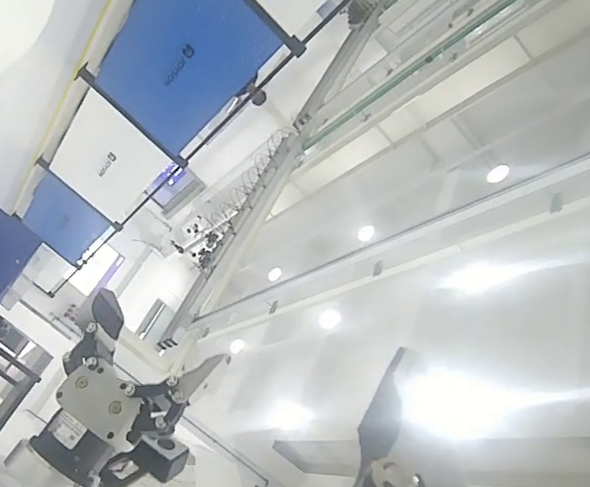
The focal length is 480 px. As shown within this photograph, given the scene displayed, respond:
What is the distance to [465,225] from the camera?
17.128ft

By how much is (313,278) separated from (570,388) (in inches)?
109.05

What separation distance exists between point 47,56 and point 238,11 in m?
1.23

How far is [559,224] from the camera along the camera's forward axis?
4692 mm

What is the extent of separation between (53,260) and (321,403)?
12.226ft

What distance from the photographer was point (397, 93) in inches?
246.36

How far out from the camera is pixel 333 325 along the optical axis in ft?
20.50

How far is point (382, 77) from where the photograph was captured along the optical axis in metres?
6.36

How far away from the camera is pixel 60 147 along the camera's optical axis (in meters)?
4.33

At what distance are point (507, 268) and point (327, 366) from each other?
2189 millimetres

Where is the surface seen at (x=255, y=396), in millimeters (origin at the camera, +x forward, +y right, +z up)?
(6632, -482, -2127)

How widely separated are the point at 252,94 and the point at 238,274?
162.27 inches

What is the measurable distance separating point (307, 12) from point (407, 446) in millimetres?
3249

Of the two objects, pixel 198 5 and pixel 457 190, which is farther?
pixel 457 190

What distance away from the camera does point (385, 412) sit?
0.11 metres

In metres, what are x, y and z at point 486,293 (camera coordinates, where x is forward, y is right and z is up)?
(5.179, 1.780, -0.505)

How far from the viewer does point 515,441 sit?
472.5 centimetres

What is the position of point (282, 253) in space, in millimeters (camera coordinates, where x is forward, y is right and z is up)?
(7035, -170, -144)

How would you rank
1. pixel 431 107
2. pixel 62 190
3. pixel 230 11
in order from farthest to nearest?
pixel 431 107 > pixel 62 190 > pixel 230 11

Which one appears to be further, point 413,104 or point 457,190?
point 413,104

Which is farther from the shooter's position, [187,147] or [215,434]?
[215,434]

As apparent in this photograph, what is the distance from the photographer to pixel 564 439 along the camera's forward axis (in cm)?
451.2

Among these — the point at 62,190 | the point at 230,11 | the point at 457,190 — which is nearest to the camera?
the point at 230,11
